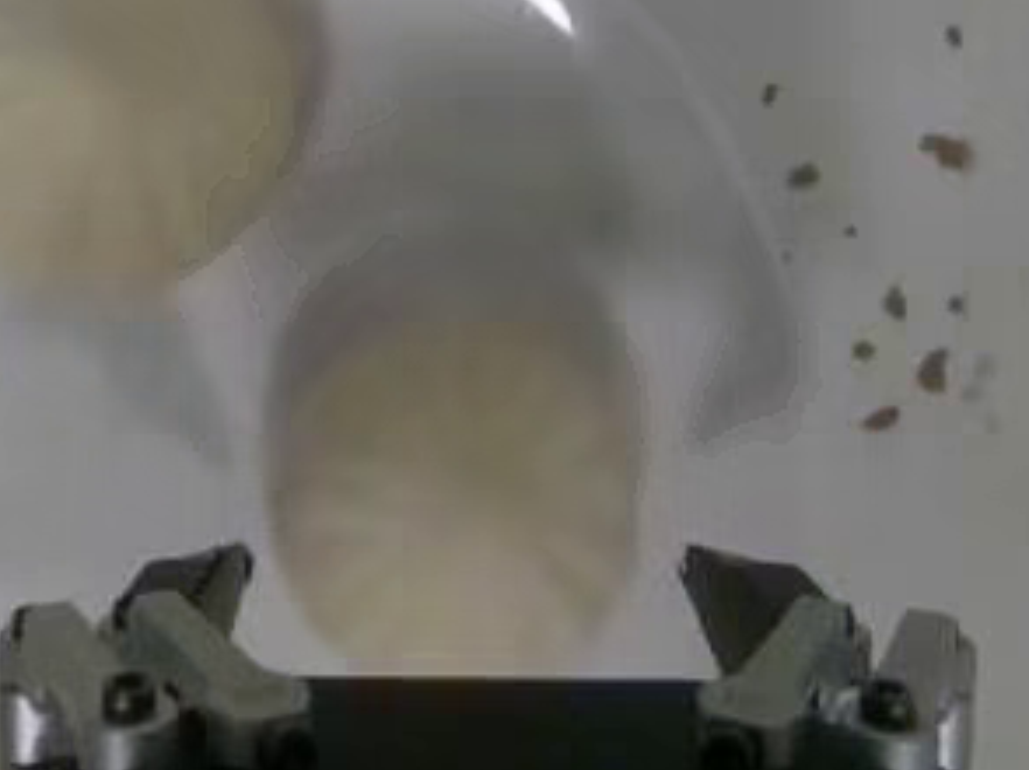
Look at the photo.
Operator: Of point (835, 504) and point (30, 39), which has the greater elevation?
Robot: point (30, 39)
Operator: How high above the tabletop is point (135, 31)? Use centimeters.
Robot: 2.1
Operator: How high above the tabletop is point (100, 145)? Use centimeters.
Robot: 2.1
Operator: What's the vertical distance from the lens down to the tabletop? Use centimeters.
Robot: 26.4
